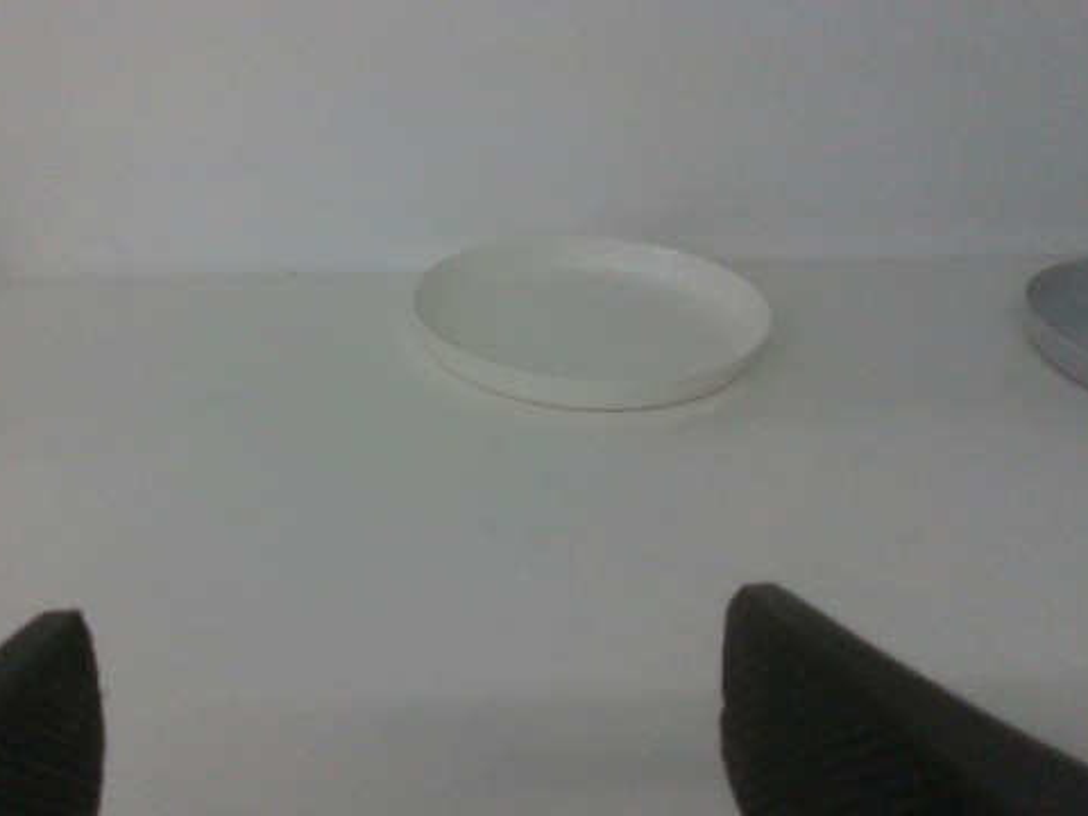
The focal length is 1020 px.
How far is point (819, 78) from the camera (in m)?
0.586
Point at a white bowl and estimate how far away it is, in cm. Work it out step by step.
Pixel: (597, 325)
Endpoints: (422, 324), (769, 324)
Apparent size = 769 − 422 = 347 px
Real size ≈ 17.9 cm
Depth = focal length × real size ÷ apparent size = 1020 × 17.9 ÷ 347 = 52.6 cm
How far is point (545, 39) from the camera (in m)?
0.573
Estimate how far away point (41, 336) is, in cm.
57.4
